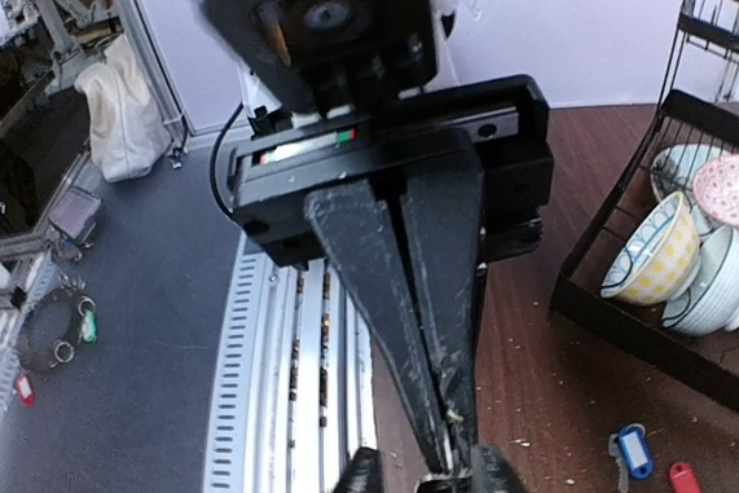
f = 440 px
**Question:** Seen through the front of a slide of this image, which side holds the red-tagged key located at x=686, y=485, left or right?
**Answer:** right

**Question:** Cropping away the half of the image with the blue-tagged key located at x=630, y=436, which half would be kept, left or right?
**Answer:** left

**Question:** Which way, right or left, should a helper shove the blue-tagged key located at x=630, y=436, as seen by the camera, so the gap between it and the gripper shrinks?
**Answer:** left

